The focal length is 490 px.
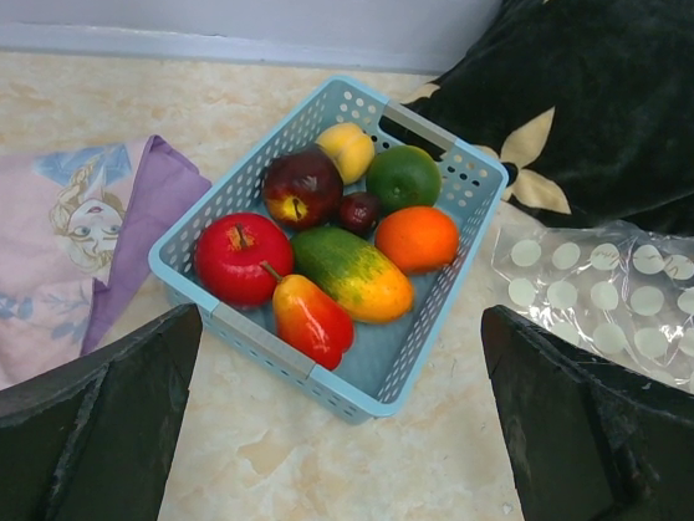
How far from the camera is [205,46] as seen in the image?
59.7cm

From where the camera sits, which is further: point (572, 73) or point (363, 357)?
point (572, 73)

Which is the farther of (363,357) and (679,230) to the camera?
(679,230)

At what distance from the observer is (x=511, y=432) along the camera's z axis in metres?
0.125

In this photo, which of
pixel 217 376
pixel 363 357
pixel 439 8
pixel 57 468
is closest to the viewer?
pixel 57 468

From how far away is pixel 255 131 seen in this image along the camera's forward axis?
0.547 m

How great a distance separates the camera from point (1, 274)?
362 mm

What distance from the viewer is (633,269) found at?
488mm

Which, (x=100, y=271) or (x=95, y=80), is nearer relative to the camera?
(x=100, y=271)

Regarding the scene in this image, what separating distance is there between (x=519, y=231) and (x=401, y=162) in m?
0.180

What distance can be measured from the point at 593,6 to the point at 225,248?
1.470ft

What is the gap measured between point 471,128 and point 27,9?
51.3 cm

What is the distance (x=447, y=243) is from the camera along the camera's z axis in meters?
0.435

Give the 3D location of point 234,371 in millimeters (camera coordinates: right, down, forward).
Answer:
(-93, 91, 398)

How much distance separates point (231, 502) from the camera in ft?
1.143

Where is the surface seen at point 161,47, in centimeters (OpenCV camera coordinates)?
(-22.6, -25.8, 57.9)

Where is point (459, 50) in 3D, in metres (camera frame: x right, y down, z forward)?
(0.166, -0.311, 0.715)

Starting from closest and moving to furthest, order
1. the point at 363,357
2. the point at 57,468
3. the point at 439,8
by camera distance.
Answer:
the point at 57,468, the point at 363,357, the point at 439,8

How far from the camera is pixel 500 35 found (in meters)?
0.548

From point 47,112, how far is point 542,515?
559mm

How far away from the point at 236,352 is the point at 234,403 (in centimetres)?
4.3

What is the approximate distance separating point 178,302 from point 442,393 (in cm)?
24.2

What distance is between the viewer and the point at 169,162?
478 millimetres
